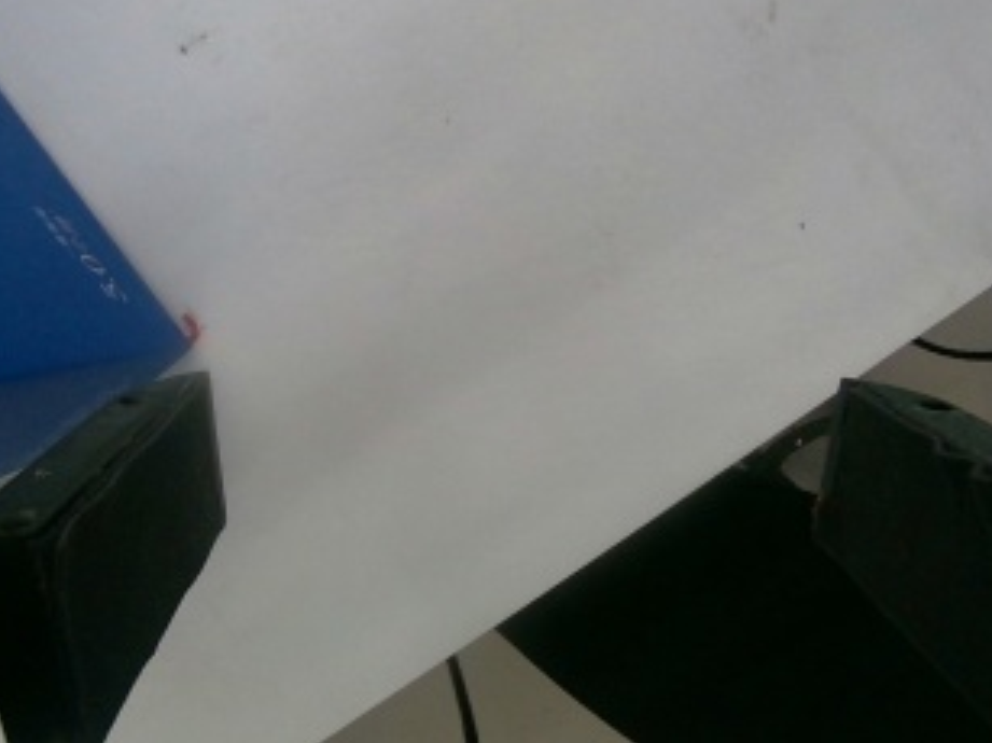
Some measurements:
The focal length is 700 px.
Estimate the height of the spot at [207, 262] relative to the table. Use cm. 0.0 centimetres
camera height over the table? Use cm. 23.8 centimetres
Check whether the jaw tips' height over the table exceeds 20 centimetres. no
